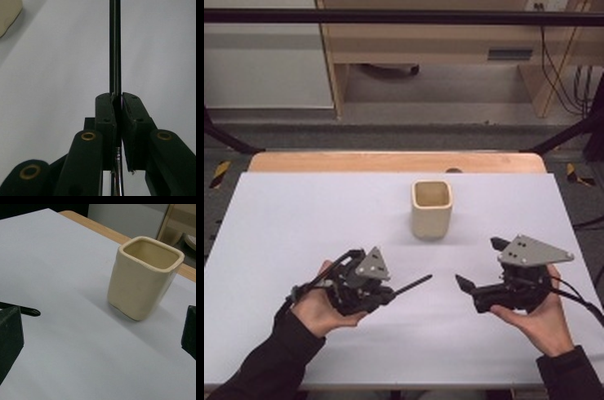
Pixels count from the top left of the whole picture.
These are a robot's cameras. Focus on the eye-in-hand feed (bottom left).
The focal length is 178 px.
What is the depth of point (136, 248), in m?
0.29
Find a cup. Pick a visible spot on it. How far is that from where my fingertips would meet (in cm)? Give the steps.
Where the fingertips would meet: pixel (100, 312), depth ≈ 11.2 cm
Cup: pixel (141, 277), depth ≈ 23.9 cm
Forward = object depth - fingertip depth = 23.9 - 11.2 = 12.7 cm
Right of the fingertips ≈ 6.6 cm
Down from the fingertips ≈ -3.9 cm
Distance = √(forward² + right² + down²) = √(12.7² + 6.6² + (-3.9)²) = 14.8 cm
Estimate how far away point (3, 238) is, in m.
0.46
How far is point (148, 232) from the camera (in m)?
1.45
